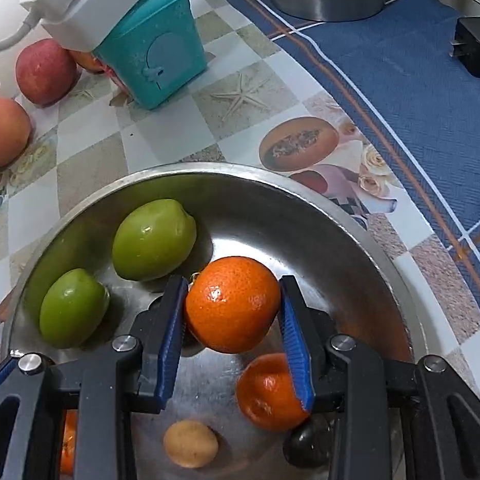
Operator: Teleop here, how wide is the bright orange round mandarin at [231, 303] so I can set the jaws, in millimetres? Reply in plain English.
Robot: From the image, the width of the bright orange round mandarin at [231, 303] is estimated at 30 mm.
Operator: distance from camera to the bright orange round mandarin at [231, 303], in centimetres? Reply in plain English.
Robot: The bright orange round mandarin at [231, 303] lies at roughly 9.6 cm from the camera.
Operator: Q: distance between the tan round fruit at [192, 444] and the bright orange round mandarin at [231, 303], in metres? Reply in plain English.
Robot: The straight-line distance between the tan round fruit at [192, 444] and the bright orange round mandarin at [231, 303] is 0.083 m.
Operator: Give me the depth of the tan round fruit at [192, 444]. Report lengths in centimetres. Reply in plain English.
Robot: The range from the camera to the tan round fruit at [192, 444] is 11.3 cm.
